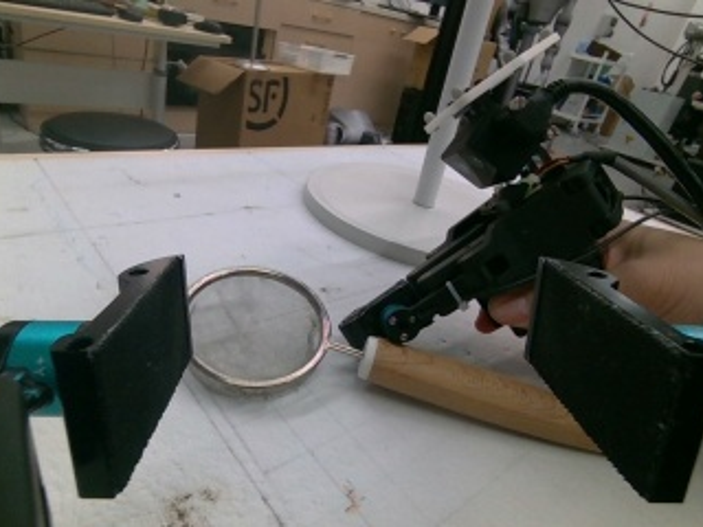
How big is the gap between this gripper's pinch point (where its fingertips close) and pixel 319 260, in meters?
0.210

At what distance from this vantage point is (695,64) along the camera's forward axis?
3.810 m

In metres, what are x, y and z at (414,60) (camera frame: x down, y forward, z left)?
(-1.356, 3.217, -0.410)

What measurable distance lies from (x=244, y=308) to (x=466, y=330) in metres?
0.132

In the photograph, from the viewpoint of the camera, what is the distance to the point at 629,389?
0.251ft

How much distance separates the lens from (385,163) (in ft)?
1.729

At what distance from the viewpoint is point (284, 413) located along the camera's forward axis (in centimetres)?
19.8

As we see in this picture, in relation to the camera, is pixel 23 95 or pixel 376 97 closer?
pixel 23 95

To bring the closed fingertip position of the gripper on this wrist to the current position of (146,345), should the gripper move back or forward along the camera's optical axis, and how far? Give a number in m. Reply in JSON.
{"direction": "back", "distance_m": 0.038}

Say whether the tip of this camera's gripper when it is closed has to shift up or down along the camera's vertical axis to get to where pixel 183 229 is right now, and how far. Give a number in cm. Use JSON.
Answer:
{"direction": "up", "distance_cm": 3.1}

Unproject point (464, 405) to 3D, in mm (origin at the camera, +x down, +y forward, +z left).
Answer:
(63, 215, -49)

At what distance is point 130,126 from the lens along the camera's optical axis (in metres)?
1.175

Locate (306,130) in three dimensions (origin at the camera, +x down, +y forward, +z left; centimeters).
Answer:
(-57.3, 204.9, 19.8)

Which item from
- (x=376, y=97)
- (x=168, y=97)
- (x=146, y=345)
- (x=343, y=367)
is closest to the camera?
(x=146, y=345)

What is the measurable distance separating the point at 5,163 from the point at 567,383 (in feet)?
1.342

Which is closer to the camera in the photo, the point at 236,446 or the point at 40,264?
the point at 236,446

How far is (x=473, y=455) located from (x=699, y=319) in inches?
4.42

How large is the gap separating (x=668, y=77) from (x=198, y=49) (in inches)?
157.12

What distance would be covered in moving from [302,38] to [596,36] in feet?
11.005

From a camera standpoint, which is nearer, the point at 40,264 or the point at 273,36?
the point at 40,264

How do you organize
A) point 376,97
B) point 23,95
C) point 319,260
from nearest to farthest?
point 319,260 → point 23,95 → point 376,97

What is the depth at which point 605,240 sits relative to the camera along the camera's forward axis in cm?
22.5

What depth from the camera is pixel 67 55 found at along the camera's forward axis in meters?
1.857

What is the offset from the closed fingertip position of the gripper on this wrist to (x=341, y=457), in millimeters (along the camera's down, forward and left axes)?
(68, 72, 5)

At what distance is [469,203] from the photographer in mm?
468

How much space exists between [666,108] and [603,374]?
5.008 metres

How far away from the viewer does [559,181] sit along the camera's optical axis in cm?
21.3
